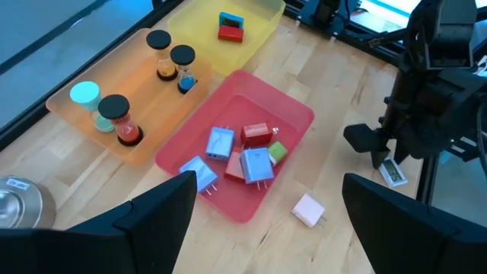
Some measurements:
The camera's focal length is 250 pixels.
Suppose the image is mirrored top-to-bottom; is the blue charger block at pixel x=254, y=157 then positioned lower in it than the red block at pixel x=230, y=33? no
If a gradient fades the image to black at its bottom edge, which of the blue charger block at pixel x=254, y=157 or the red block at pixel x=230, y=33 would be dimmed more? the blue charger block
